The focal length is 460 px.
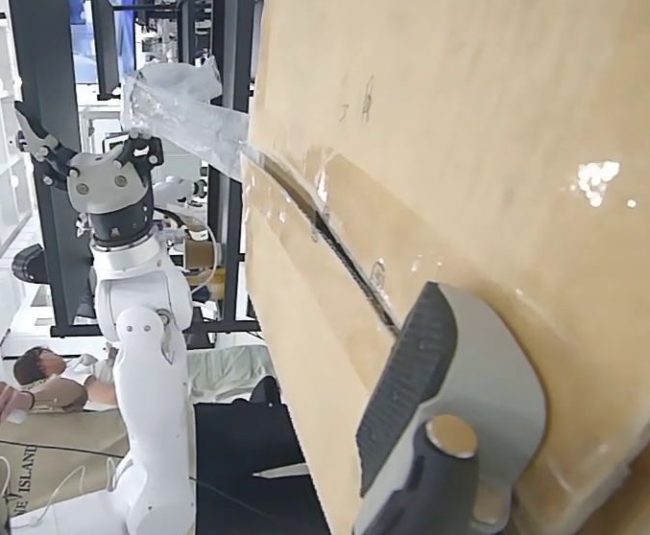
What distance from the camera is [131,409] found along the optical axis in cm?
48.0

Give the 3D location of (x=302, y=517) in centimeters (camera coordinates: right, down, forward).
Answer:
(-4.5, 49.4, 92.1)

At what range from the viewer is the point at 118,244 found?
41.8 centimetres

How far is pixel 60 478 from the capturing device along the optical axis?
0.777 m

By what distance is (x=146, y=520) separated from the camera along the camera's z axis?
0.535 meters

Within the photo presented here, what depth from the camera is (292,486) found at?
951 millimetres

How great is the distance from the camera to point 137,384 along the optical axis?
1.528ft

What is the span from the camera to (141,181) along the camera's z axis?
15.82 inches

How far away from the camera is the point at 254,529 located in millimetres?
890

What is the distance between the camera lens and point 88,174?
38.8cm
